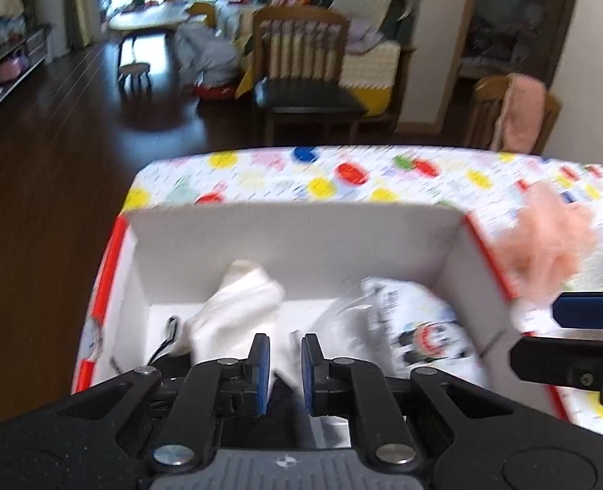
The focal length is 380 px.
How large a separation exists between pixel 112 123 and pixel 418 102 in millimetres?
1895

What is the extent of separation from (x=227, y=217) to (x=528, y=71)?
3141 mm

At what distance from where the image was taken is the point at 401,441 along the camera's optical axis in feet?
0.20

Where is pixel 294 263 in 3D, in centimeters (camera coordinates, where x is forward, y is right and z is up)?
(31.6, -0.6, -1.5)

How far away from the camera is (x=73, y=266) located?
1255mm

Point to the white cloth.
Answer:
[233,315]

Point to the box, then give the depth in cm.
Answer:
(289, 229), 29.2 cm

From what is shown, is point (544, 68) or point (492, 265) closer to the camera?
point (492, 265)

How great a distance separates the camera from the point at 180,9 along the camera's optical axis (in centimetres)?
278.5

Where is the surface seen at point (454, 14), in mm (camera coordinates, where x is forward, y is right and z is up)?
(1747, 885, 1313)

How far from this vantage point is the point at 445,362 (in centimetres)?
26.1

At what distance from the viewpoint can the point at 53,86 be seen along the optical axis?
2.56 m

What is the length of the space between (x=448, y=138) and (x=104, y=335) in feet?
7.98

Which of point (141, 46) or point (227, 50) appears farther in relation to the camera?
point (141, 46)

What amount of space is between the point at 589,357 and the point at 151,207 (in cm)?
27.2

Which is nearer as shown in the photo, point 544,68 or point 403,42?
point 403,42

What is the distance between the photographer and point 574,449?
46 millimetres

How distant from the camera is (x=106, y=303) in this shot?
0.20m

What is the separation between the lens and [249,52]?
203.8cm
